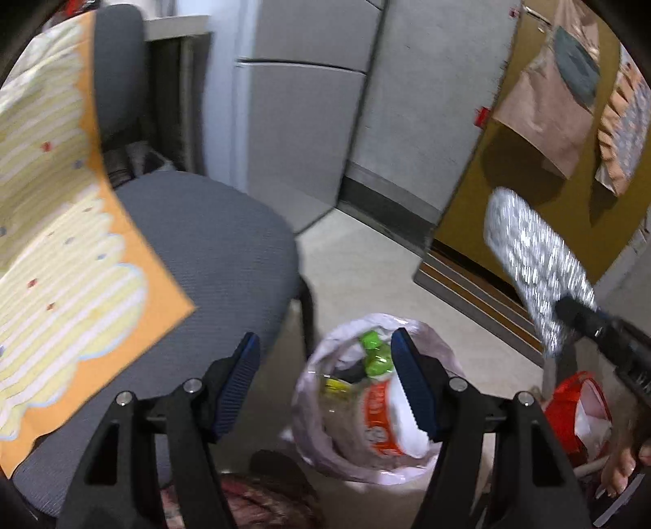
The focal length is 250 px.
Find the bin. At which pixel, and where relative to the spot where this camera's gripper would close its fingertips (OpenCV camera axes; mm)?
(321,354), offset (-5, 81, 220)

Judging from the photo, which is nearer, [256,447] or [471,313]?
[256,447]

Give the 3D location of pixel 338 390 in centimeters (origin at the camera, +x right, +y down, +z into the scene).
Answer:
(2.3, 19.2, 38.3)

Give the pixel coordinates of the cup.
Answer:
[382,418]

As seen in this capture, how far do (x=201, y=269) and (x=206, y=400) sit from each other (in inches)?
5.50

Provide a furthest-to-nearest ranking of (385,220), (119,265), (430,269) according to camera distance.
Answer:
(385,220) > (430,269) > (119,265)

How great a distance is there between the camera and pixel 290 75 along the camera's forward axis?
429 mm

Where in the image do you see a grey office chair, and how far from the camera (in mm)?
(195,252), 195 mm

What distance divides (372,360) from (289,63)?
0.636 m

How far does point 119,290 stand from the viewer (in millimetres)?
157

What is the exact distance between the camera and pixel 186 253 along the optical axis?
0.192 meters

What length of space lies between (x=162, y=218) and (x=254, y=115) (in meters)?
0.351

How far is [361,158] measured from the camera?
0.952 metres

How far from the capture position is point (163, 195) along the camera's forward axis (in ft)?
0.810

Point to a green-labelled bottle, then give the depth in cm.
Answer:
(376,354), 40.7 cm

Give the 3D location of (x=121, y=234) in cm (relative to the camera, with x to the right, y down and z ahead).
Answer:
(-21.6, -4.2, 20.0)

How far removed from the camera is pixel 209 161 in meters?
0.580

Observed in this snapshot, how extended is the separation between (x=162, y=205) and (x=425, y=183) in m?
0.895

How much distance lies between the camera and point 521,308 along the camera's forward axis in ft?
2.828

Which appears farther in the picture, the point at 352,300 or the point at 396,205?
the point at 396,205

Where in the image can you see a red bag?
(577, 411)

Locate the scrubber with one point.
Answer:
(533,265)

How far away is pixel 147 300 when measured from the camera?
157mm
